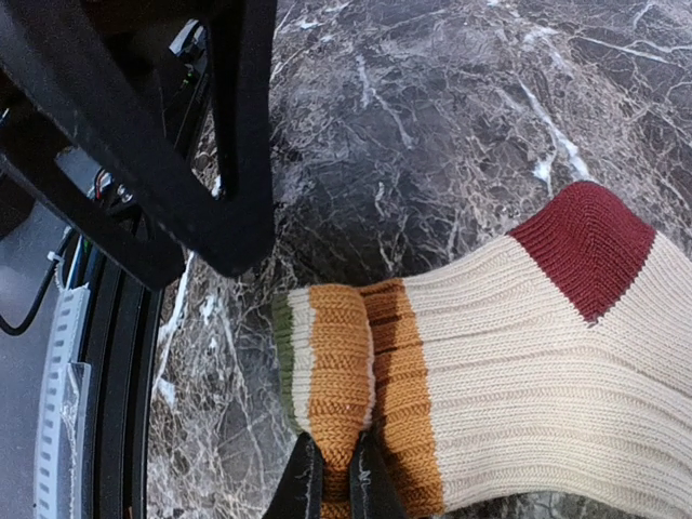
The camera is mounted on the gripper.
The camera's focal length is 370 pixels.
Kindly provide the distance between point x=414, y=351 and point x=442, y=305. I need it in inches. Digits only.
0.6
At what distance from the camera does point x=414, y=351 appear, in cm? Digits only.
9.9
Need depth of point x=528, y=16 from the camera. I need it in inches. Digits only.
5.7
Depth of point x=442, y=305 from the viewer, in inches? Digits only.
4.1
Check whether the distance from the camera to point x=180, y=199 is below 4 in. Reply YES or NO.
YES
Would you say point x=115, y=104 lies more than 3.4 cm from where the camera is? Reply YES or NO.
YES
